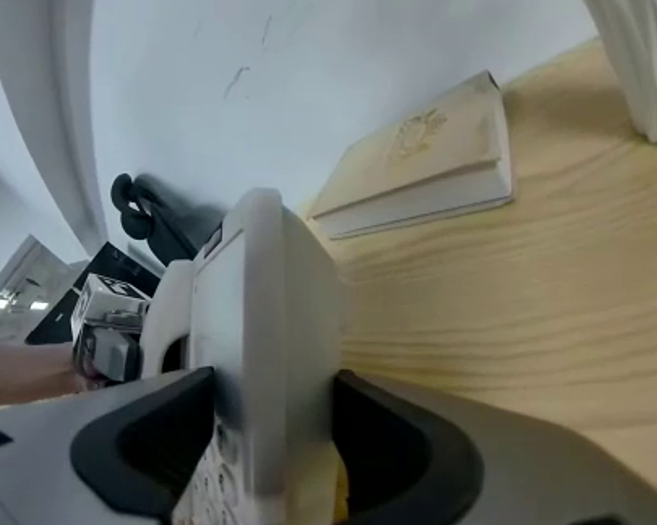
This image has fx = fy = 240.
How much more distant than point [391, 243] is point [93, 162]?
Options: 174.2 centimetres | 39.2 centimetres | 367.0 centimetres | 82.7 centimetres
39.2 centimetres

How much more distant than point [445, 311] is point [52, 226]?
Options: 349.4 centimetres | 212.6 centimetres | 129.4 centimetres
129.4 centimetres

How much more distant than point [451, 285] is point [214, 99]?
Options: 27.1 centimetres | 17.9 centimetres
17.9 centimetres

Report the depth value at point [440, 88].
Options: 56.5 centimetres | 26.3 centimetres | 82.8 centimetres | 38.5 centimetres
26.3 centimetres

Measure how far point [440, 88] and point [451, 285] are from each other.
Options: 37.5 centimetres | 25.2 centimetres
25.2 centimetres

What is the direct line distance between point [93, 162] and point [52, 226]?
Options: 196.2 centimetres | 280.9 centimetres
196.2 centimetres

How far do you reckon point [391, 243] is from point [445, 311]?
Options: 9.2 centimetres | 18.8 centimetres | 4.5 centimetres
9.2 centimetres

